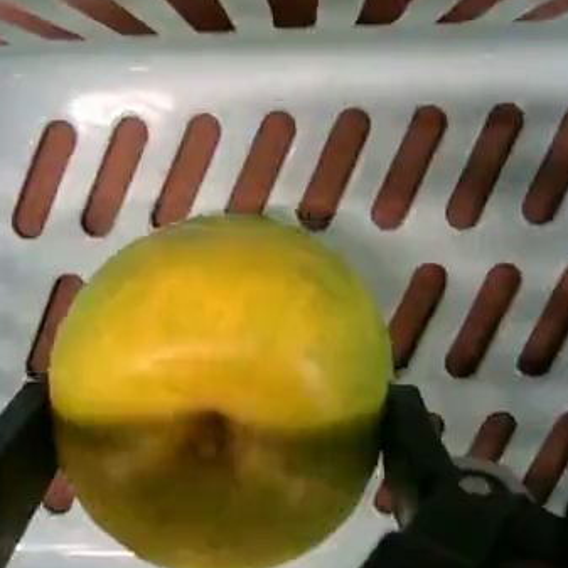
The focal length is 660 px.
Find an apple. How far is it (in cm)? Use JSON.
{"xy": [219, 386], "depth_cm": 12.1}
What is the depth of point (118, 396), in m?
0.123
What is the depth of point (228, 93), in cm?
19.1
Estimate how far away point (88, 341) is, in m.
0.129
